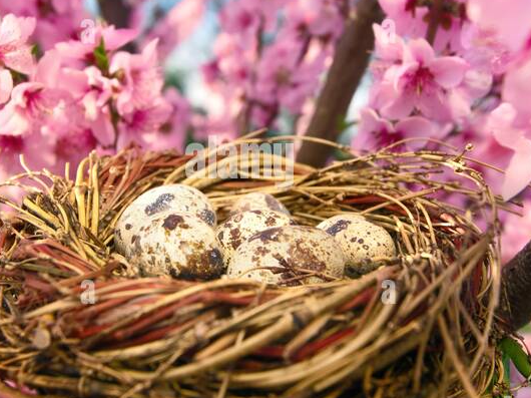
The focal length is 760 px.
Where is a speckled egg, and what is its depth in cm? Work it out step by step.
Location: (290, 256)
Opposite edges: (230, 258), (343, 254)
Apparent span = √((343 - 230)² + (258 - 254)²) = 113 px
True span ≈ 3.3 cm
Depth = focal length · true span / apparent span = 760 · 3.3 / 113 = 22.2 cm
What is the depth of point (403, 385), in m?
0.173
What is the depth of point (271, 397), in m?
0.161
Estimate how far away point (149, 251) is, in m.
0.230
